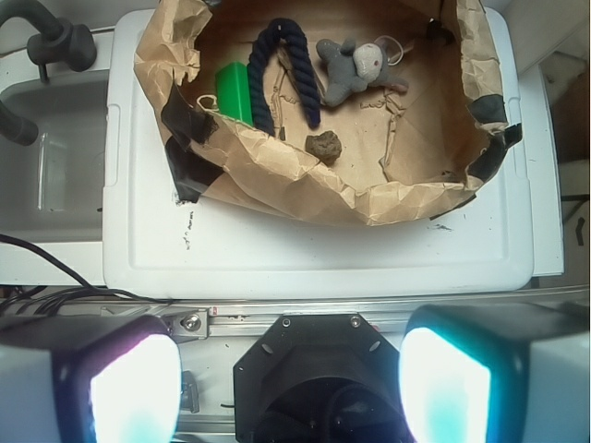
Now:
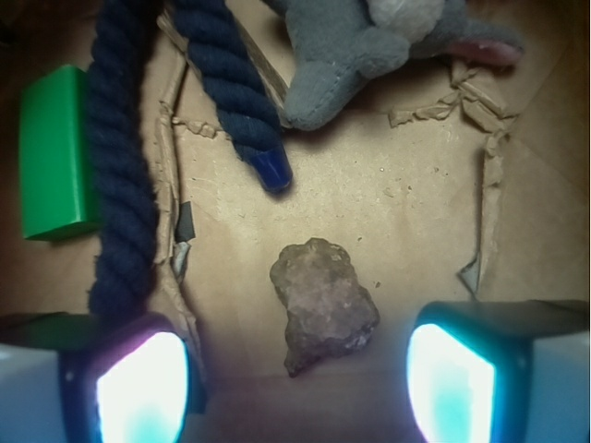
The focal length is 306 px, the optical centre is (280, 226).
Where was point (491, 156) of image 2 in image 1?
[392, 121]
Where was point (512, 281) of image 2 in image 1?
[396, 165]
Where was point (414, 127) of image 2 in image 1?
[368, 109]
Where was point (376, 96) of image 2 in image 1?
[356, 96]
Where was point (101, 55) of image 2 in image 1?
[254, 62]
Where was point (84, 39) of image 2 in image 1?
[236, 52]
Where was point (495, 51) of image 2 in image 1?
[397, 86]
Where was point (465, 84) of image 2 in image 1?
[388, 96]
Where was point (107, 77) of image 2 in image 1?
[257, 74]
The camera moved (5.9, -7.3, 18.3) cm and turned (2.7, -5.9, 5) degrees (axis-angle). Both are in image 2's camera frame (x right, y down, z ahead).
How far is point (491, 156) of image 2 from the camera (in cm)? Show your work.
Same point in image 1: (392, 121)
Lens distortion: too large to triangulate
Depth: about 9.3 cm
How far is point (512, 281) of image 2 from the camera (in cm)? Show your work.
Same point in image 1: (396, 165)
Lens distortion: too large to triangulate
Depth: about 9.3 cm
